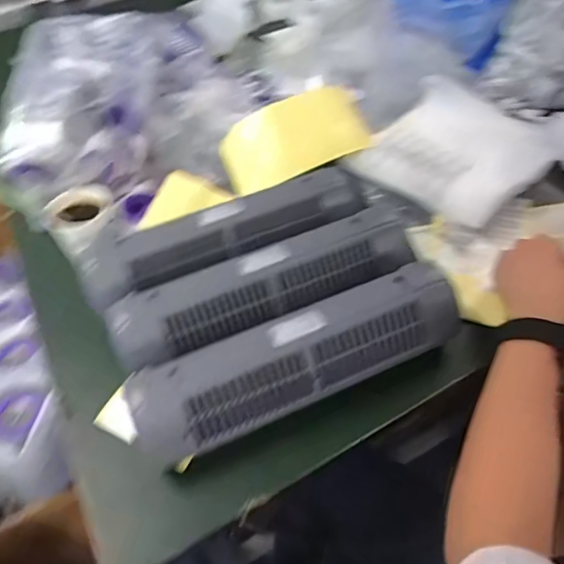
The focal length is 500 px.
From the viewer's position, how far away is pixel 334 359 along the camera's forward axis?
0.442m

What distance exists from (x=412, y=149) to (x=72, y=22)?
1.813 ft

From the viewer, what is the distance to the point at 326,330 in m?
0.438

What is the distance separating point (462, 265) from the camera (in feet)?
1.911

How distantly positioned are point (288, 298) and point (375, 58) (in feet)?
1.978

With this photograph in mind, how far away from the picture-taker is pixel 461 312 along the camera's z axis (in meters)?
0.543

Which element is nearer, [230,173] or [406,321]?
[406,321]

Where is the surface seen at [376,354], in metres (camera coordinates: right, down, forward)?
(0.084, 0.065, 0.455)

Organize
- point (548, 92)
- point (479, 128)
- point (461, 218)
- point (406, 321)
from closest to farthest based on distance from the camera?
point (406, 321), point (461, 218), point (479, 128), point (548, 92)

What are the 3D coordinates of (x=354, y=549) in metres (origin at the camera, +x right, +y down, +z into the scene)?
(0.077, 0.286, 0.546)

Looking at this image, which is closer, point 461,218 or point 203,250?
point 203,250

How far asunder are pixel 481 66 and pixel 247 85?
0.388m

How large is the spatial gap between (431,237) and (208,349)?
0.328 meters

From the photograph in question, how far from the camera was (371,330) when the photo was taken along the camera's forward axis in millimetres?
448

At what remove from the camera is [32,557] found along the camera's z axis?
66.6cm

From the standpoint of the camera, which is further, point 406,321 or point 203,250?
point 203,250

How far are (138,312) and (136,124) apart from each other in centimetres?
36.0

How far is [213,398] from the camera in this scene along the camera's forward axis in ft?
1.347

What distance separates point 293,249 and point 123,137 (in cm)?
37.0

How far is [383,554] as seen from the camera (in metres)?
0.542

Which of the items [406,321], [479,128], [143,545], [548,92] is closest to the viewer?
[143,545]

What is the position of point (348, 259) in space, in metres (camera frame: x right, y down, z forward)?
(0.067, -0.023, 0.512)

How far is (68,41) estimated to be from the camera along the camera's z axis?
730mm
